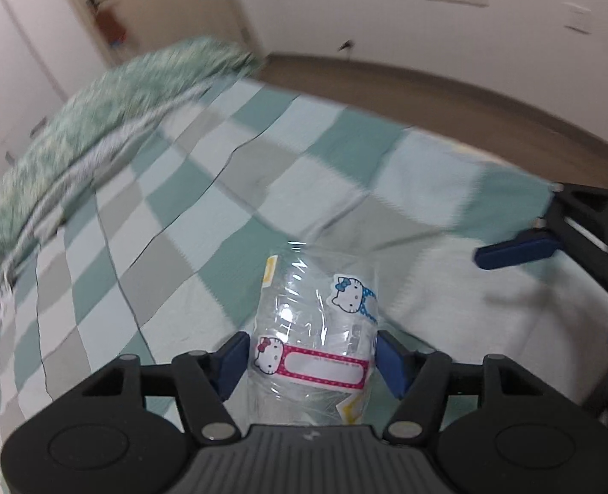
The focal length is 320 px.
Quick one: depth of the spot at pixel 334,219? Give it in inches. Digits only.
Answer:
12.0
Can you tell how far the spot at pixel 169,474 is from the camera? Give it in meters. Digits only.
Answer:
0.043
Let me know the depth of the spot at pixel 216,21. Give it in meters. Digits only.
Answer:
1.572
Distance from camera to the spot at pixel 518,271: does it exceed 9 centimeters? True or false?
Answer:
True
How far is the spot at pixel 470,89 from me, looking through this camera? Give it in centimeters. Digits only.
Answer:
107.4
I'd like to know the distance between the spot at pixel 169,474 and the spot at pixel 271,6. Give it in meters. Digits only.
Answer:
2.079
